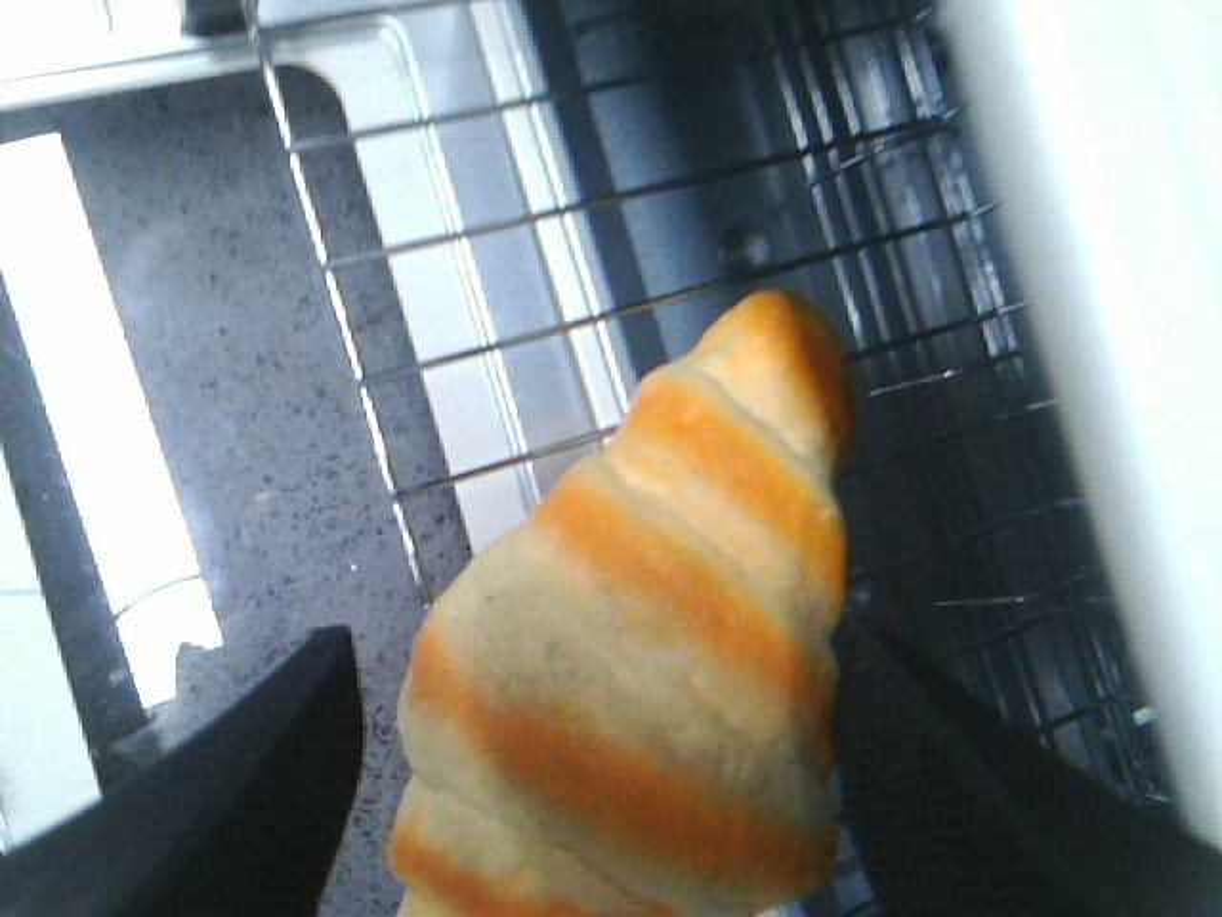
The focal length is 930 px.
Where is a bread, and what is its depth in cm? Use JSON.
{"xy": [617, 705], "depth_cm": 14.0}
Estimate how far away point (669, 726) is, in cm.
13.9
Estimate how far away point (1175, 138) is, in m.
0.088
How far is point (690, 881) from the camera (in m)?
0.137
